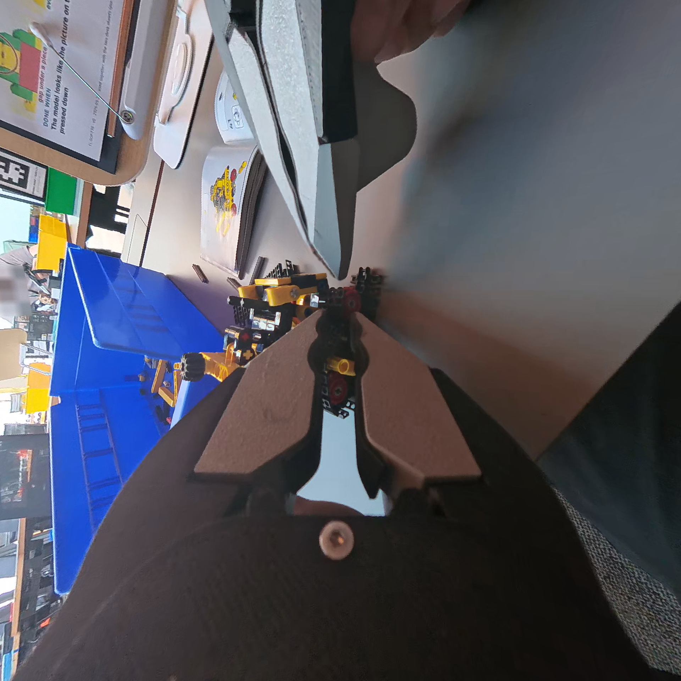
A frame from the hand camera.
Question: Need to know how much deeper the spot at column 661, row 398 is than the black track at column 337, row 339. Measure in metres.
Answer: 0.04m

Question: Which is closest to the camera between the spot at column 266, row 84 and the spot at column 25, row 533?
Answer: the spot at column 266, row 84

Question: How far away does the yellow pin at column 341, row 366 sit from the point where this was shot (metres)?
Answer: 0.14m

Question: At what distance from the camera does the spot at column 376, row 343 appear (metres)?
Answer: 0.11m

